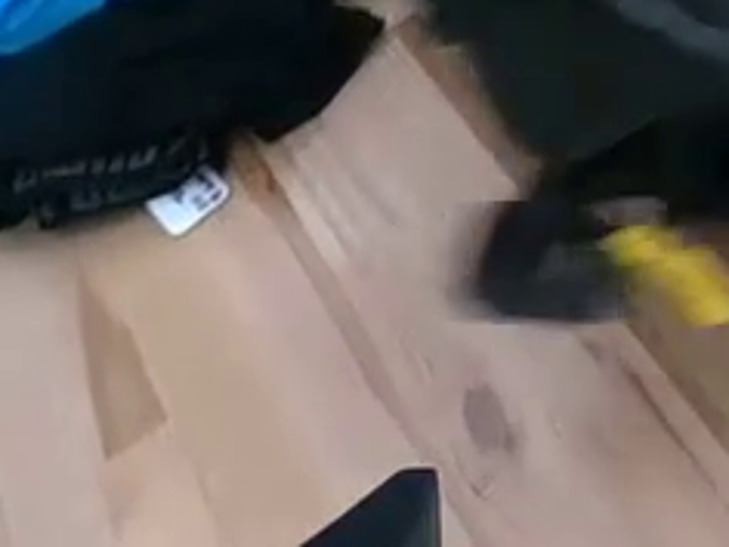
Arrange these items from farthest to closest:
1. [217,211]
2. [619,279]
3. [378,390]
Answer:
[217,211] > [378,390] > [619,279]

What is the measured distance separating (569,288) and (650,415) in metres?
0.082

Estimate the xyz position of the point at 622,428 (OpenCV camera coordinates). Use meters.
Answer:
(0.097, 0.058, 0.366)

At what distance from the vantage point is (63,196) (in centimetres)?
52.8

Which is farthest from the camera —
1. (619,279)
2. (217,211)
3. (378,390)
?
(217,211)

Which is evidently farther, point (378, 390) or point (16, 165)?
point (16, 165)

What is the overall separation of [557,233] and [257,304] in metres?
0.190

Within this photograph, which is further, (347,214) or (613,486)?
(347,214)

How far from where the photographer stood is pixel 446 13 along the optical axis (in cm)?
22.3

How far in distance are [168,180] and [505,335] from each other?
0.657 feet

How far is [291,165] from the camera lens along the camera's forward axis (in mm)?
509

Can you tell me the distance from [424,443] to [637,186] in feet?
0.464

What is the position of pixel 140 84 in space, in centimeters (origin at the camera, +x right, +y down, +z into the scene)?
(-10.5, -9.1, 52.1)

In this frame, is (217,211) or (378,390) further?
(217,211)

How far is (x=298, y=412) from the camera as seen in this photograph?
0.431 metres

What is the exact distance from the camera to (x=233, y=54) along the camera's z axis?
516 mm

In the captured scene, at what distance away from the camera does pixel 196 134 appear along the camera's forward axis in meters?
0.513

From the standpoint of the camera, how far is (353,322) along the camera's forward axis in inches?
17.44

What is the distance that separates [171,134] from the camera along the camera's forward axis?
20.18 inches

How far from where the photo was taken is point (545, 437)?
0.377 meters

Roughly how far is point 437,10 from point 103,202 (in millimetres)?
334

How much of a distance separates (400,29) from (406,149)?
0.080m

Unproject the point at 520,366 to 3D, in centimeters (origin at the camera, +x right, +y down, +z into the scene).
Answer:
(6.3, 3.7, 39.8)
